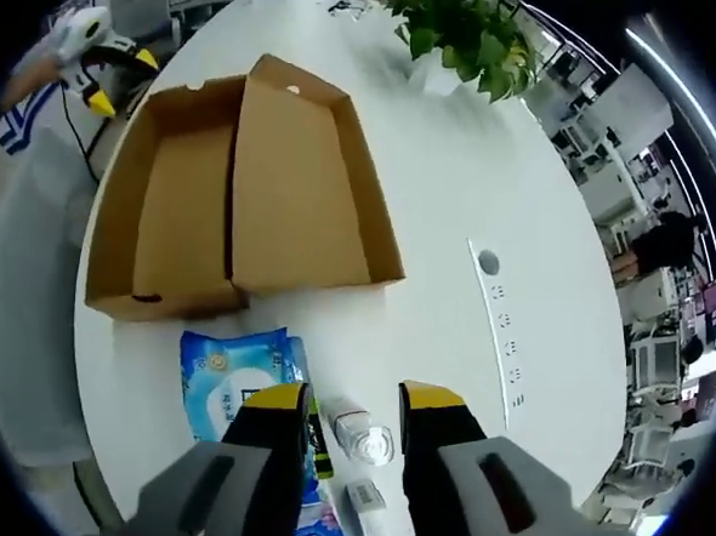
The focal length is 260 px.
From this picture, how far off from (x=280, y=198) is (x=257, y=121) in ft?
0.34

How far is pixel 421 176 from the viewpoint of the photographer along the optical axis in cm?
36.8

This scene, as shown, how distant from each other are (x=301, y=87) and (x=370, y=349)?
0.37 meters

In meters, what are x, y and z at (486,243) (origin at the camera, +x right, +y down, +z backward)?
(0.196, -0.039, -0.356)

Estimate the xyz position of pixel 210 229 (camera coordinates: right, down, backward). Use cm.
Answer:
(-17.1, -4.5, -25.9)

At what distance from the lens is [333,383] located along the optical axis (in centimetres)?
24.1

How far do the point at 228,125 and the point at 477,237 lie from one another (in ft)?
1.38

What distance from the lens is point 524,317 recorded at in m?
0.33

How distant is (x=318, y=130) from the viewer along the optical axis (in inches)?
12.34

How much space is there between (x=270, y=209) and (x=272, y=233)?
0.03m

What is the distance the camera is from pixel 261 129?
236 millimetres

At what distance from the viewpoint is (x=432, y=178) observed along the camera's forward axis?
14.68 inches

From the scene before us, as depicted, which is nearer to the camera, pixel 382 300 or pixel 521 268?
pixel 382 300

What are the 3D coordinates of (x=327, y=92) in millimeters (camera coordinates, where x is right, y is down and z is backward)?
(-46, -267, -321)

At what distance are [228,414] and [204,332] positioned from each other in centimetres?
9.1

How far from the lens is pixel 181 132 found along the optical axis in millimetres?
287

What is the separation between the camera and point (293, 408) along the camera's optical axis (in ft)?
0.26

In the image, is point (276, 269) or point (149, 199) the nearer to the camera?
point (276, 269)

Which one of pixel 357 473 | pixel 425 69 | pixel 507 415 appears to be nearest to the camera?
pixel 357 473

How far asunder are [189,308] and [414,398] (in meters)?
0.20

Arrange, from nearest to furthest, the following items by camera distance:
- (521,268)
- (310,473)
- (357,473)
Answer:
(310,473) → (357,473) → (521,268)

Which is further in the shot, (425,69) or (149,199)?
(425,69)

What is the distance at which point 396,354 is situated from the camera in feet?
0.88
